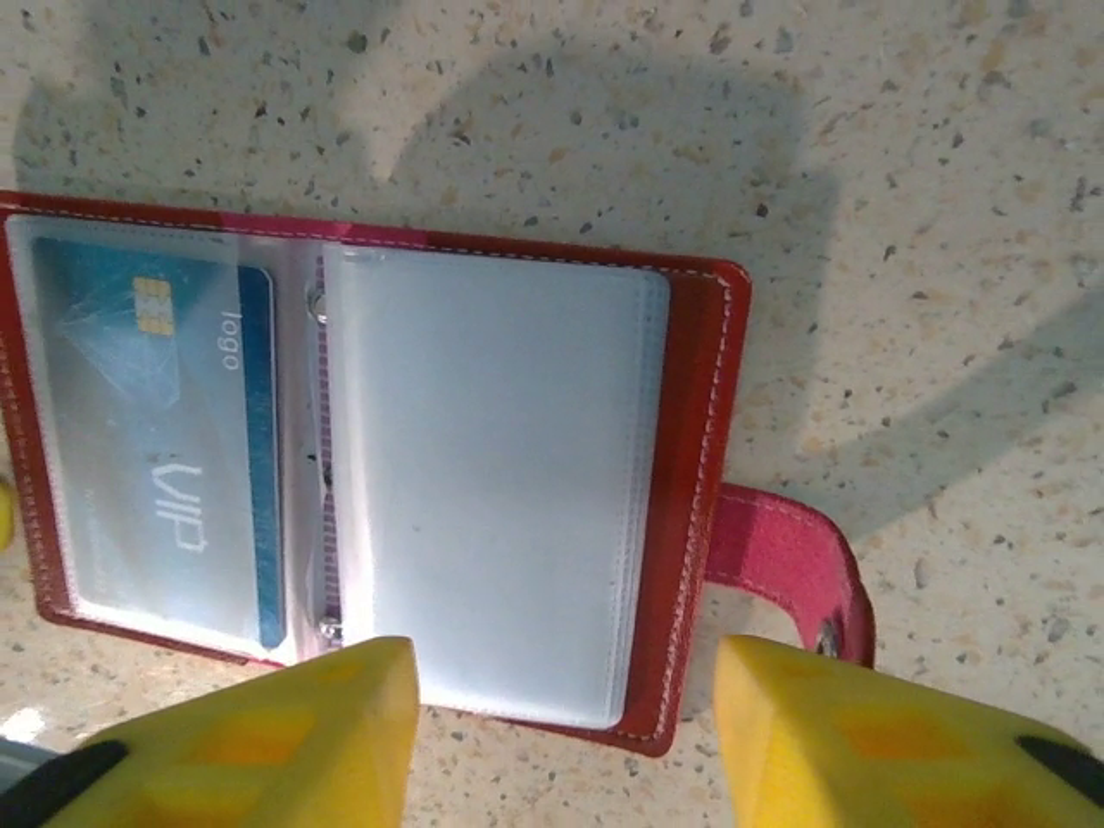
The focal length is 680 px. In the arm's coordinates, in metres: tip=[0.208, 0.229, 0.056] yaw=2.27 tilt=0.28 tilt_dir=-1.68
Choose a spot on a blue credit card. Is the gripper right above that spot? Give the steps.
Blue credit card: at (164, 432)
Where the gripper would land: (602, 554)
Error right in the image ≈ -0.091 m
Error up in the image ≈ 0.021 m
Image right, in the arm's axes = (cos(yaw), sin(yaw)) = (cos(2.27), sin(2.27)) = (-0.644, 0.765)
Image up, in the arm's axes = (-sin(yaw), cos(yaw)) = (-0.765, -0.644)
Move = error right · image right + error up · image up = -0.091 · (-0.644, 0.765) + 0.021 · (-0.765, -0.644) = (0.043, -0.083) m
New position = tip + move = (0.208, 0.229) + (0.043, -0.083) = (0.251, 0.146) m
Length of the move = √(0.043² + (-0.083)²) = 0.093 m
Lined up (within 0.02 m)? 0.093 ≥ 0.02, so no
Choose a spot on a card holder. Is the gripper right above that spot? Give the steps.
Card holder: at (699, 432)
Where the gripper would land: (602, 554)
Error right in the image ≈ 0.017 m
Error up in the image ≈ 0.023 m
Image right, in the arm's axes = (cos(yaw), sin(yaw)) = (cos(2.27), sin(2.27)) = (-0.644, 0.765)
Image up, in the arm's axes = (-sin(yaw), cos(yaw)) = (-0.765, -0.644)
Move = error right · image right + error up · image up = 0.017 · (-0.644, 0.765) + 0.023 · (-0.765, -0.644) = (-0.029, -0.002) m
New position = tip + move = (0.208, 0.229) + (-0.029, -0.002) = (0.179, 0.227) m
Length of the move = √((-0.029)² + (-0.002)²) = 0.029 m
Lined up (within 0.02 m)? 0.029 ≥ 0.02, so no
